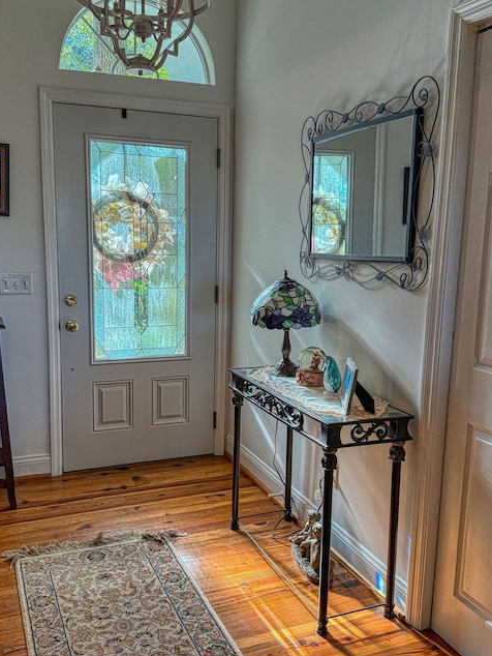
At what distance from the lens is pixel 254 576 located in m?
2.55

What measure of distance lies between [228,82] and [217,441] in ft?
7.10

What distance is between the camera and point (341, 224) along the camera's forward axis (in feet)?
8.51

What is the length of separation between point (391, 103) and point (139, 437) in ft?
7.80

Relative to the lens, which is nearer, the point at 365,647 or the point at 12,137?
the point at 365,647

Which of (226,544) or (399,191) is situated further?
(226,544)

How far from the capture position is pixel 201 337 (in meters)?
3.80

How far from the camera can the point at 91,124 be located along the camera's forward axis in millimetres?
3395

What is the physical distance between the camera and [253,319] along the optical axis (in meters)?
2.71

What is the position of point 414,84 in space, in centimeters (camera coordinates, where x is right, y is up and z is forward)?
(58, 84, 219)

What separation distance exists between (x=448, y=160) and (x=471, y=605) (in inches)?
57.2

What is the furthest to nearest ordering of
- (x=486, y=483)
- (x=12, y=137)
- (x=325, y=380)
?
(x=12, y=137), (x=325, y=380), (x=486, y=483)

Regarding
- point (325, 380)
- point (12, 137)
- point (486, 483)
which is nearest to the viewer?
point (486, 483)

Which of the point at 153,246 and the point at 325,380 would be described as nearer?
the point at 325,380

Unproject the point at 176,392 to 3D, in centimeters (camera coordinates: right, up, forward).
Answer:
(-43, -39, 380)

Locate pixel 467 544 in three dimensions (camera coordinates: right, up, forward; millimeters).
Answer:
(734, -717, 2056)

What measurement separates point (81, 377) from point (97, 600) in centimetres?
148

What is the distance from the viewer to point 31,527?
9.67 ft

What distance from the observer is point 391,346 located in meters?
2.34

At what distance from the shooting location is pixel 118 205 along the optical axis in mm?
3502

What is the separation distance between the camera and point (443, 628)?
2171mm

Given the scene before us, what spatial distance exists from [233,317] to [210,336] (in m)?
0.19

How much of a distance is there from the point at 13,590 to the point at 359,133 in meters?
2.24
